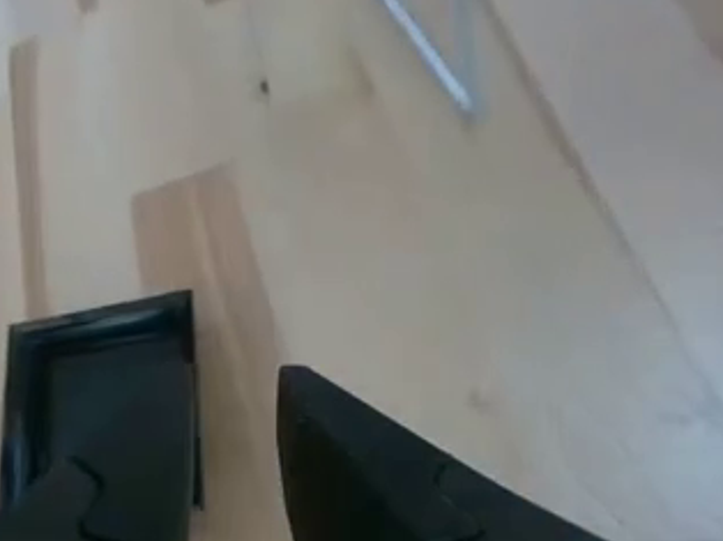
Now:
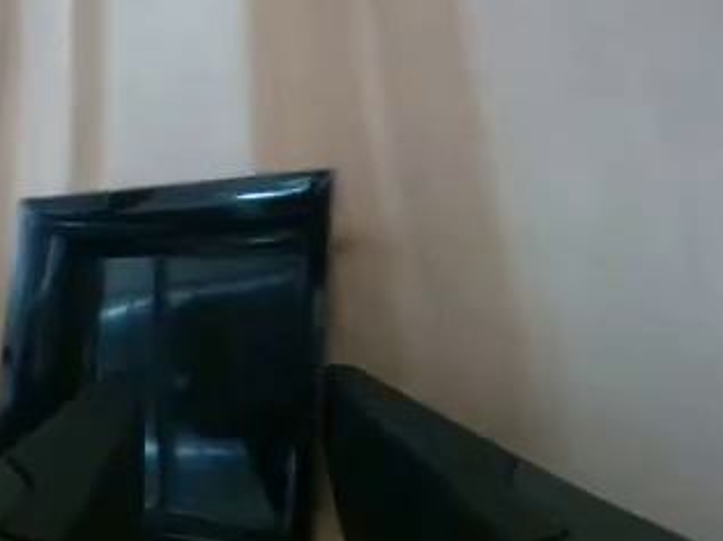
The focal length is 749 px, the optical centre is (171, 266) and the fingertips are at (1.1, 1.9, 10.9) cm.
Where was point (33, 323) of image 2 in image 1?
[23, 399]
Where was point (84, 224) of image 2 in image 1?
[49, 335]
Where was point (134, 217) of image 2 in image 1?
[77, 329]
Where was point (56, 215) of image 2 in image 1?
[32, 331]
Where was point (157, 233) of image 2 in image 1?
[90, 337]
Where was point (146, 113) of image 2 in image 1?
[74, 273]
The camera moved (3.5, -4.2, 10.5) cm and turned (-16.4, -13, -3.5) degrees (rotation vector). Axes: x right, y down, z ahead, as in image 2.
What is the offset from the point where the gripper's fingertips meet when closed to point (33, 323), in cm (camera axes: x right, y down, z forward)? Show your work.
Match in image 1: (23, 399)
Lens distortion: small
With the camera's turn undone = (23, 399) rotated by (16.4, 13, 3.5) degrees = (195, 178)
Parallax in x = 195 - 33 = 162 px
Pixels from centre = 195 - 171 = 24 px
Depth = (focal length * move right - pixels from centre * move ahead) / parallax = (749 * 3.5 - 24 * 10.5) / 162 = (2621.5 - 252) / 162 = 2369.5 / 162 = 14.6 cm
Right of the camera = (x - centre x) * depth / focal length = (33 - 171) * 14.6 / 749 = -2.7 cm
Down from the camera = (y - centre y) * depth / focal length = (323 - 266) * 14.6 / 749 = 1.1 cm
Offset = (right, down, depth) - fingertips = (-2.7, 1.1, 14.6) - (1.1, 1.9, 10.9) = (-3.8, -0.8, 3.7) cm
If I closed now, would that point be between the fingertips? no
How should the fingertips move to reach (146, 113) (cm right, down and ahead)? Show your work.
Match in image 1: (74, 273)
Lens distortion: small
With the camera's turn undone = (74, 273) rotated by (16.4, 13, 3.5) degrees = (252, 52)
Parallax in x = 252 - 146 = 106 px
Pixels from centre = 252 - 171 = 81 px
Depth = (focal length * move right - pixels from centre * move ahead) / parallax = (749 * 3.5 - 81 * 10.5) / 106 = (2621.5 - 850.5) / 106 = 1771 / 106 = 16.7 cm
Right of the camera = (x - centre x) * depth / focal length = (146 - 171) * 16.7 / 749 = -0.6 cm
Down from the camera = (y - centre y) * depth / focal length = (113 - 266) * 16.7 / 749 = -3.4 cm
Offset = (right, down, depth) - fingertips = (-0.6, -3.4, 16.7) - (1.1, 1.9, 10.9) = (-1.7, -5.3, 5.8) cm
If I closed now, would that point be between the fingertips? no
